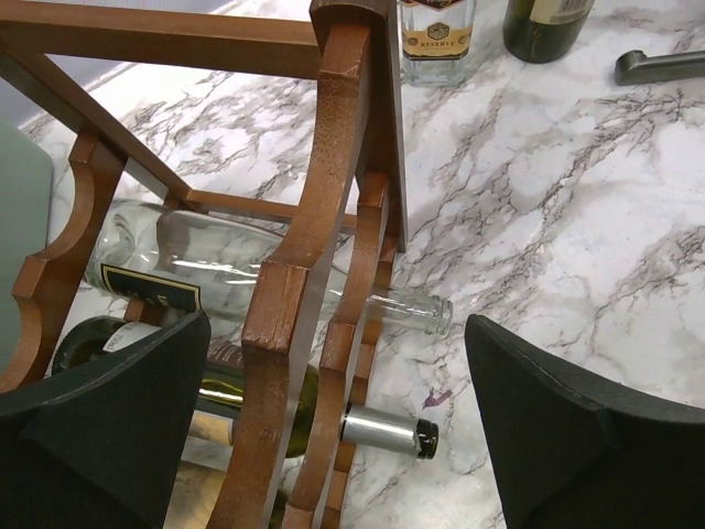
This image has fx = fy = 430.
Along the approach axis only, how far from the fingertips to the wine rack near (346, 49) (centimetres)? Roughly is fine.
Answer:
8
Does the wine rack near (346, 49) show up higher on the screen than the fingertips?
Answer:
yes
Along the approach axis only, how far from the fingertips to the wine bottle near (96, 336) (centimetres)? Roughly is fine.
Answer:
9
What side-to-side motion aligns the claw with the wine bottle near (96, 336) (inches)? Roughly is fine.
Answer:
7 left
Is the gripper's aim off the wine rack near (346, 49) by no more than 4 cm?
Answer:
no
